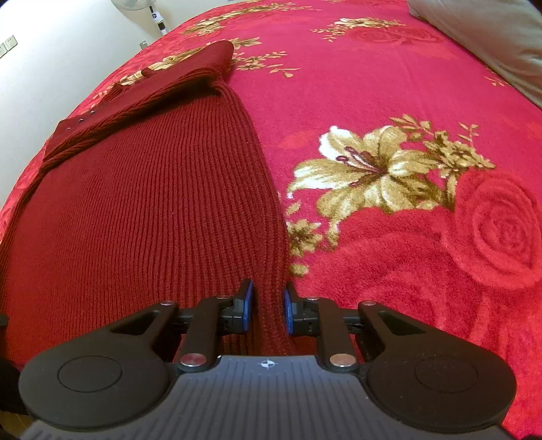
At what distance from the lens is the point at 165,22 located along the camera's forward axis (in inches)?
58.01

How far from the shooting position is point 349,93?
0.281 meters

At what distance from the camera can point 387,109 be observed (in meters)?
0.253

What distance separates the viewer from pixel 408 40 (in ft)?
1.301

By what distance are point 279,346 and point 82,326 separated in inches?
6.62

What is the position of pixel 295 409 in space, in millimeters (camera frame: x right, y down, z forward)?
(6, 37, 42)

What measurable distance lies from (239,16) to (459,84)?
2.832 ft

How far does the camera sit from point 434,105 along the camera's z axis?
0.249 m

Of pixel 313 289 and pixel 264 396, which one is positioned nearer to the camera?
pixel 264 396

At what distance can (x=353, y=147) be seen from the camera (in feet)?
0.744

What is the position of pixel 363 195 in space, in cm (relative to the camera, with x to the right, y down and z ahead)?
(7.8, -2.6, 19.6)

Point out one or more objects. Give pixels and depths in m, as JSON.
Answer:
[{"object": "plush red floral blanket", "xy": [389, 237], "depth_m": 0.173}]

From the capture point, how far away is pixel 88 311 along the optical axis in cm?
16.7

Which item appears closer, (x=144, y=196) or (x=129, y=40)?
(x=144, y=196)

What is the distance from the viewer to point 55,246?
214 millimetres

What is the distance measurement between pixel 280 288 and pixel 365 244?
0.075m

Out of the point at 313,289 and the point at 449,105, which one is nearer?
the point at 313,289

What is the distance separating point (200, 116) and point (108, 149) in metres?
0.159
